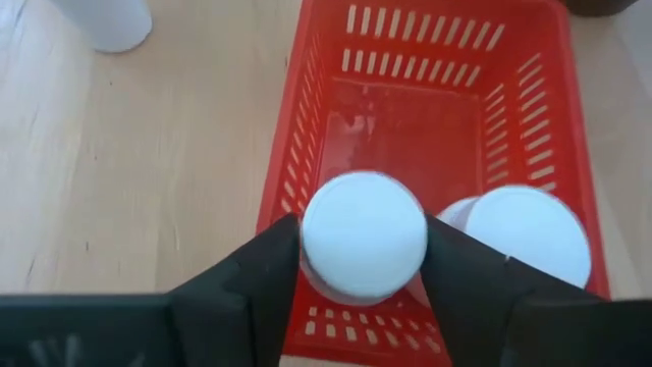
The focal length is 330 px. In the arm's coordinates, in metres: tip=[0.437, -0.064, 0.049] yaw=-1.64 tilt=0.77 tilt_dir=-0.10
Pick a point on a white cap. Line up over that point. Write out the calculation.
White cap: pixel (363, 224)
Where the gripper would land: (357, 239)
Offset right in the picture ~ 0.000 m
Offset up in the picture ~ -0.001 m
Picture right, in the arm's axes = (cos(yaw), sin(yaw)) = (cos(-1.64), sin(-1.64)) = (-0.069, -0.998)
Picture up, in the arm's axes = (-sin(yaw), cos(yaw)) = (0.998, -0.069)
Move = offset right * picture right + offset up * picture up = 0.000 * (-0.069, -0.998) + (-0.001) * (0.998, -0.069) = (-0.001, 0.000) m
New position = tip + move = (0.437, -0.064) + (-0.001, 0.000) = (0.436, -0.064) m
Distance to move = sqrt((-0.001)**2 + 0.000**2) = 0.001 m
Already lined up (within 0.02 m)? 0.001 < 0.02, so yes
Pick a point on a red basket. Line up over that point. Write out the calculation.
Red basket: pixel (431, 98)
Where the gripper would land: (357, 239)
Offset right in the picture ~ 0.052 m
Offset up in the picture ~ 0.094 m
Picture right, in the arm's axes = (cos(yaw), sin(yaw)) = (cos(-1.64), sin(-1.64)) = (-0.069, -0.998)
Picture up, in the arm's axes = (-sin(yaw), cos(yaw)) = (0.998, -0.069)
Move = offset right * picture right + offset up * picture up = 0.052 * (-0.069, -0.998) + 0.094 * (0.998, -0.069) = (0.090, -0.058) m
New position = tip + move = (0.437, -0.064) + (0.090, -0.058) = (0.527, -0.122) m
Distance to move = sqrt(0.090**2 + (-0.058)**2) = 0.107 m
Already lined up (within 0.02 m)? 0.107 >= 0.02, so no
